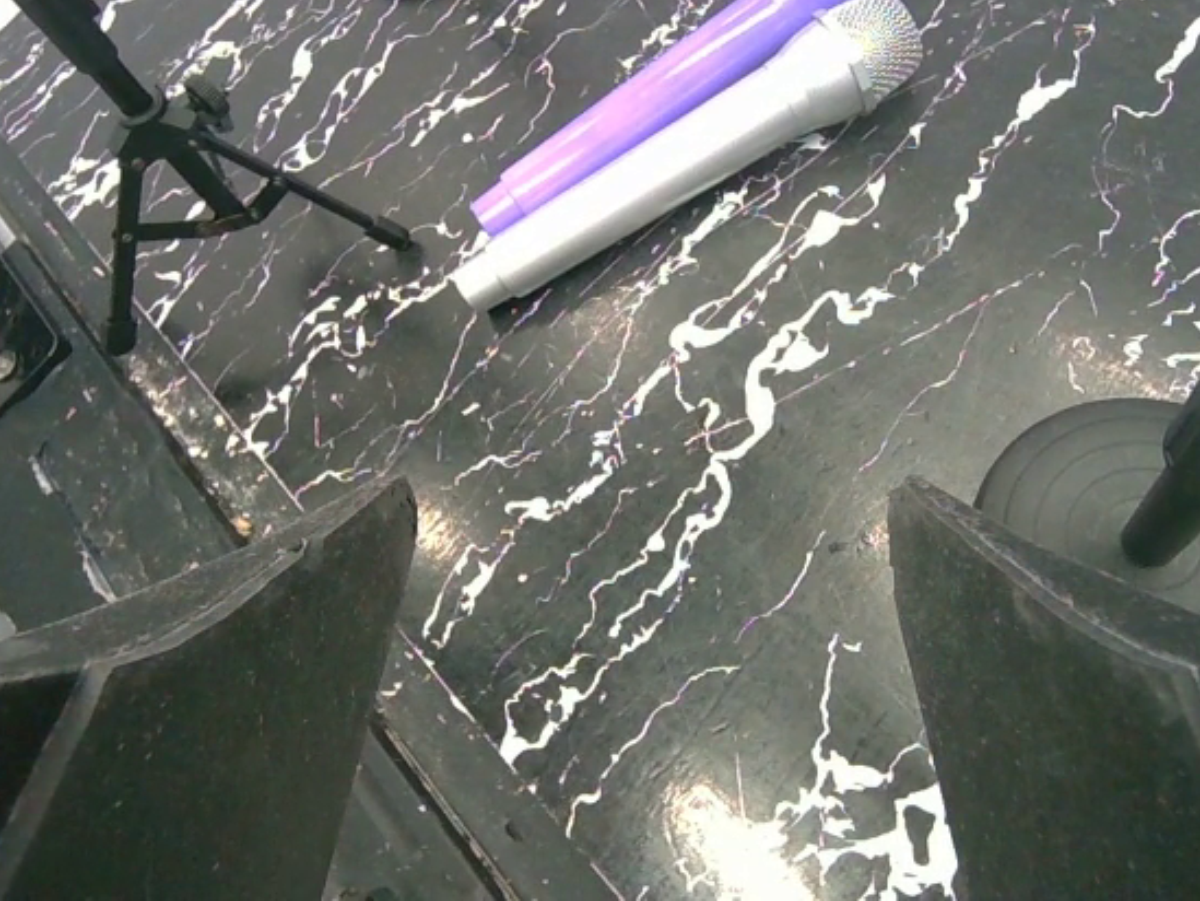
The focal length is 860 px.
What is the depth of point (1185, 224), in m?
0.333
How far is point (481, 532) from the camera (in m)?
0.376
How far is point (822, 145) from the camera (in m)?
0.399
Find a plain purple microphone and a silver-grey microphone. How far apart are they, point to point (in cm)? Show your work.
Plain purple microphone: at (687, 66), depth ≈ 40.0 cm
Silver-grey microphone: at (687, 158), depth ≈ 38.3 cm
Gap across the image ≈ 4.8 cm
Depth gap = 40.0 - 38.3 = 1.7 cm
Distance = √(gap across the image² + depth gap²) = √(4.8² + 1.7²) = 5.1 cm
